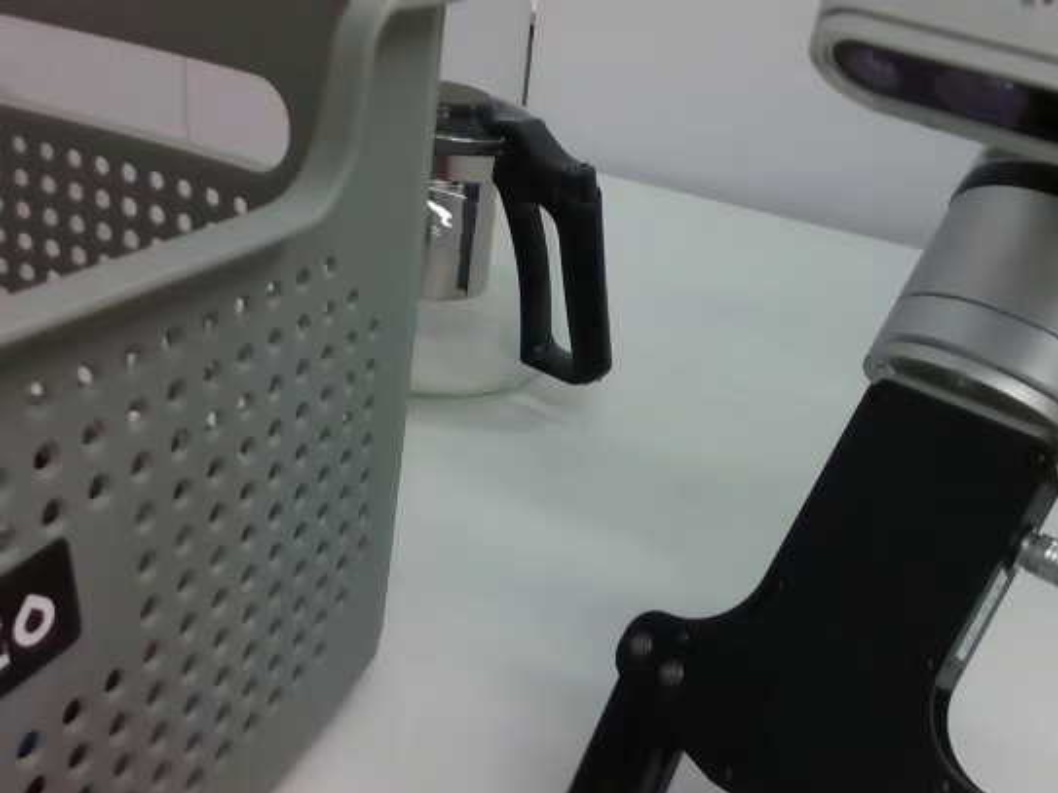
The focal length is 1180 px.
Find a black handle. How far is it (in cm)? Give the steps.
Position in the image: (538, 176)
Edge pixels: (537, 120), (577, 384)
Size in the image = √((577 − 537)² + (384 − 120)²) = 267 px
Real size ≈ 10.9 cm
Depth = focal length × real size ÷ size in the image = 1180 × 10.9 ÷ 267 = 48.2 cm
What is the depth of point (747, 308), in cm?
67.3
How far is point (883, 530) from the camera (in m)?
0.230
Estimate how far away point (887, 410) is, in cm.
23.2
